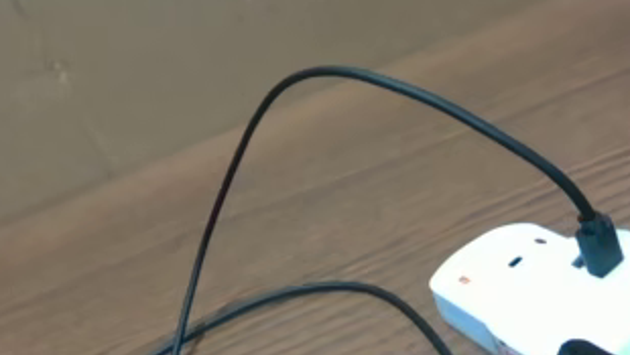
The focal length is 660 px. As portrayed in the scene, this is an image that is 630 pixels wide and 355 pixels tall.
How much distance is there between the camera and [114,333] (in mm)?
435

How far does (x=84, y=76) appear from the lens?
0.602 m

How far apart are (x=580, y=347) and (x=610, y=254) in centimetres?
17.7

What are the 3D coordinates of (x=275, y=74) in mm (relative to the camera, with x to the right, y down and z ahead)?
(-39, -99, 627)

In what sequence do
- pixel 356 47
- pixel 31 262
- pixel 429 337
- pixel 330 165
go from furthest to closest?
pixel 356 47, pixel 31 262, pixel 330 165, pixel 429 337

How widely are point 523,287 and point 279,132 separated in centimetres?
35.1

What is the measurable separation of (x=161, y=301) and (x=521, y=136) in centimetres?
26.5

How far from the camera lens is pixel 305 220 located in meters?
0.466

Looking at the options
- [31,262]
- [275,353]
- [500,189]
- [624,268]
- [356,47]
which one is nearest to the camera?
[624,268]

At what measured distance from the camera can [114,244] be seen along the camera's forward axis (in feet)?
1.755

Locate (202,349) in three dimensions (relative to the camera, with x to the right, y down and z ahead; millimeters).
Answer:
(-68, 102, 392)

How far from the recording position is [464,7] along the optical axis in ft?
2.043

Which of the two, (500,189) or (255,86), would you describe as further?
(255,86)

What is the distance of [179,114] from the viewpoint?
0.632 meters

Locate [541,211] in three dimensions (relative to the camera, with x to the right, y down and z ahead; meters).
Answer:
(0.126, 0.019, 0.392)

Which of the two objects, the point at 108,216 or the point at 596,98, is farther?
the point at 108,216

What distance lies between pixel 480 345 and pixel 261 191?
236 millimetres

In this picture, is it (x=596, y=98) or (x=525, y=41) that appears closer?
(x=596, y=98)

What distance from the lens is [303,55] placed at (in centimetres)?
62.2

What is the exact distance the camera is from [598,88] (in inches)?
18.69

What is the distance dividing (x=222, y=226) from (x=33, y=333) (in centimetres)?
15.8

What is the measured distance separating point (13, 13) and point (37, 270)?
0.769 ft

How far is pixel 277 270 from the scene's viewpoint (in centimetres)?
42.9
